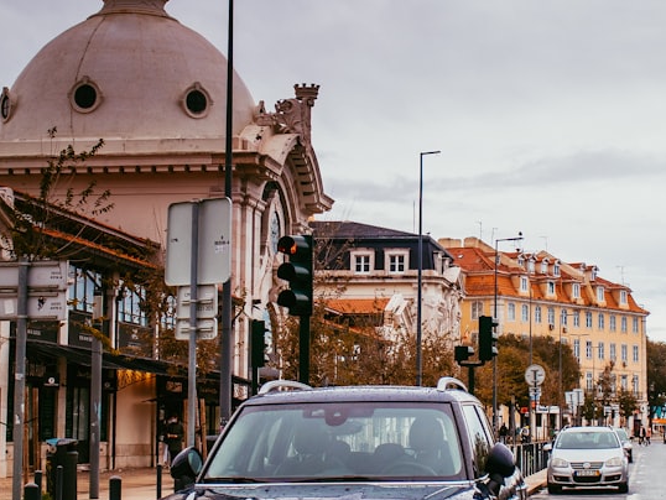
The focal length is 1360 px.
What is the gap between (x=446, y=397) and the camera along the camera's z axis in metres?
8.61

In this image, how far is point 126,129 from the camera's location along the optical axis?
173ft

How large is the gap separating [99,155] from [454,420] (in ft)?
147

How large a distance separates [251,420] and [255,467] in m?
0.53

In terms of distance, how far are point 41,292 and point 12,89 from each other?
1769 inches

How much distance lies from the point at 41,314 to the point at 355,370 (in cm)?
3144

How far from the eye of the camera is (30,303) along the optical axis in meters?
12.7

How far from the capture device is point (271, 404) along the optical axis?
337 inches

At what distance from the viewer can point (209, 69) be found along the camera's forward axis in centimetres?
5380

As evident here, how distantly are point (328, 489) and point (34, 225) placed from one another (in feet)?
52.6

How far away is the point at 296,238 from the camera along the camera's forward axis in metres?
13.9

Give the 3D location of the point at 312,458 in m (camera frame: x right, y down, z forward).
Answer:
(-0.12, 1.23, 7.99)

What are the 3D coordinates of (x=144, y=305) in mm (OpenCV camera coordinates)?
(-5368, 1571, 38739)

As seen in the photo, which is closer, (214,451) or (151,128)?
(214,451)

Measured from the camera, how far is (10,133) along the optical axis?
54.8 meters

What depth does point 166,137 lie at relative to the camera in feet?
170

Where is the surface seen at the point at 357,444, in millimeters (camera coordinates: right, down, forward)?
(145, 1177, 8157)

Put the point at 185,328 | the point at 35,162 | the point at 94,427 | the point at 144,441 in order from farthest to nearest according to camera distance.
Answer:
the point at 35,162
the point at 144,441
the point at 94,427
the point at 185,328

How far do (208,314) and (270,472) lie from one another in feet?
14.2

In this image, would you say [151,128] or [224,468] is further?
[151,128]

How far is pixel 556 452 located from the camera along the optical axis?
32.3 metres

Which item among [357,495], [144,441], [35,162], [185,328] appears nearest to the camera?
[357,495]

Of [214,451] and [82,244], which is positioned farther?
[82,244]
